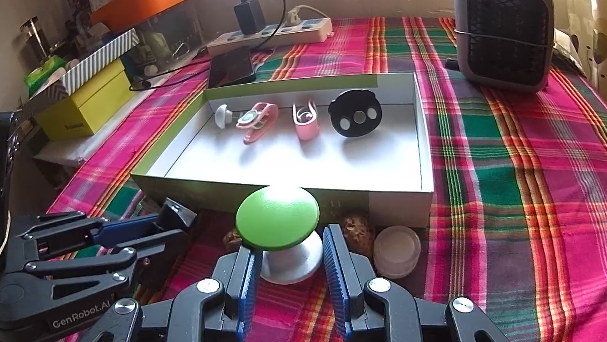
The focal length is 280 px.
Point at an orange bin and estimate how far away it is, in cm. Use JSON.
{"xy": [141, 3], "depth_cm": 46.4}
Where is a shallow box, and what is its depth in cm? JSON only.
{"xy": [378, 173], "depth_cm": 20.4}
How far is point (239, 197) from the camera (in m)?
0.190
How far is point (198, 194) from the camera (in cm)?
20.5
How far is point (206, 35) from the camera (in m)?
0.689
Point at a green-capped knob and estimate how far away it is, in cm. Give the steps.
Pixel: (278, 217)
Edges: (236, 218), (318, 218)
Span in the image = 318 − 236 = 82 px
Physical span ≈ 3.2 cm
Distance from the camera = focal length × physical span / span in the image = 280 × 3.2 / 82 = 10.9 cm
